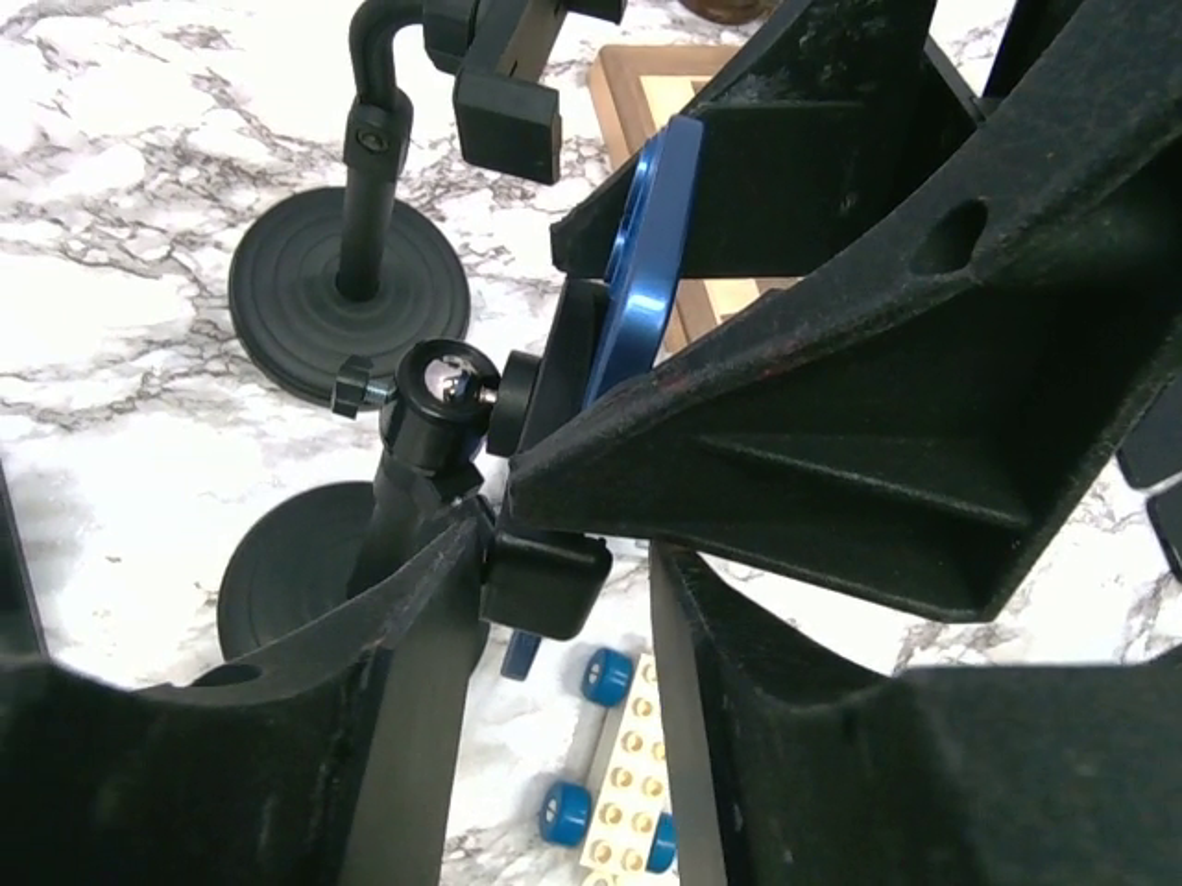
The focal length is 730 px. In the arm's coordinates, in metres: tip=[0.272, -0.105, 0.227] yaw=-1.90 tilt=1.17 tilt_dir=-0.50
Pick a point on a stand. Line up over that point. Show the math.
Stand: pixel (342, 272)
Spot straight below the gripper: (565, 542)
Gap right in the image ≈ -0.048 m
Gap up in the image ≈ 0.141 m
Image right, in the arm's axes = (cos(yaw), sin(yaw)) = (cos(-1.90), sin(-1.90)) = (-0.323, -0.946)
Image up, in the arm's axes = (-sin(yaw), cos(yaw)) = (0.946, -0.323)
Move = gap right × image right + gap up × image up = -0.048 × (-0.323, -0.946) + 0.141 × (0.946, -0.323) = (0.149, 0.000) m
Goal = tip + move = (0.272, -0.105) + (0.149, 0.000) = (0.421, -0.105) m
Distance to move = √(0.149² + 0.000²) = 0.149 m
Lined up before moving (within 0.02 m)? 0.149 ≥ 0.02, so no
